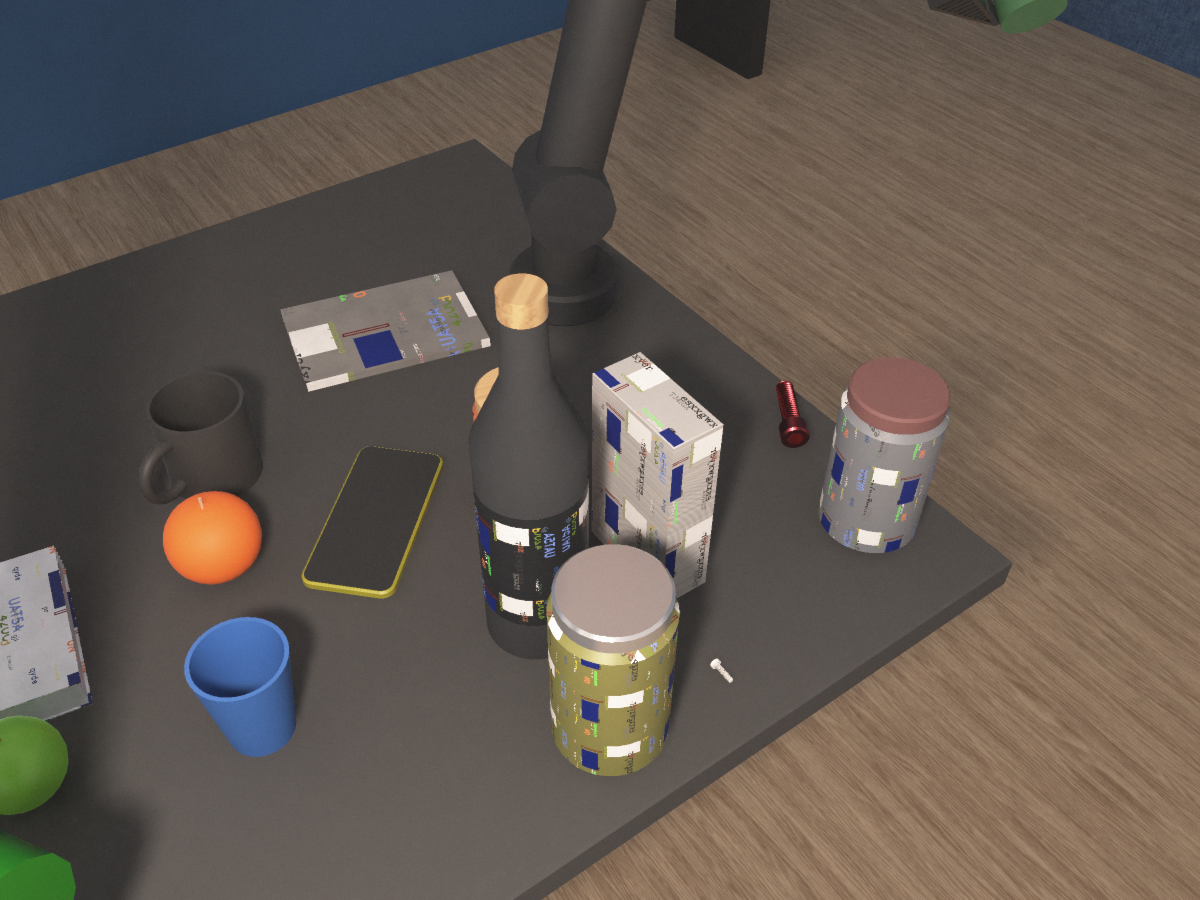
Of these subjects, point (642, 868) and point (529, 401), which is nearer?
point (529, 401)

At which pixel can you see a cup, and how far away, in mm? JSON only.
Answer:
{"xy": [241, 671], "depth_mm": 763}

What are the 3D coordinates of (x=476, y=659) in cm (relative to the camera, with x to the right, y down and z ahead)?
(-8.9, 15.2, 81.5)

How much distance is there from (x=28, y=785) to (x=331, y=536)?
0.276 meters

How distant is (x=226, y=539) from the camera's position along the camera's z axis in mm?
824

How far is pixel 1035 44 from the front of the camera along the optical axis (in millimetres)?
3643

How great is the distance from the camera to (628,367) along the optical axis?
31.18 inches

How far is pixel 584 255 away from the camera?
3.512 ft

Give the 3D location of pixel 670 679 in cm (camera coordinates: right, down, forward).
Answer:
(4.4, 14.4, 70.6)

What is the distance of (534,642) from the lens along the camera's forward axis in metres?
0.801

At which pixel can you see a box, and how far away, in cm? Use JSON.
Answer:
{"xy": [654, 467], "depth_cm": 76.7}

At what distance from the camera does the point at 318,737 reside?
76.8 centimetres

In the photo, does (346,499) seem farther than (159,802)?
Yes

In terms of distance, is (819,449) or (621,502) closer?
(621,502)

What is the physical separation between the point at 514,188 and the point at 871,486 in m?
0.625

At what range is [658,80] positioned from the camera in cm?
344.0

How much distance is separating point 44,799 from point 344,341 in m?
0.489

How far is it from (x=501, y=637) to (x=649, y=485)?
0.509 ft

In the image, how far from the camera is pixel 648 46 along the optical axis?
3.610m
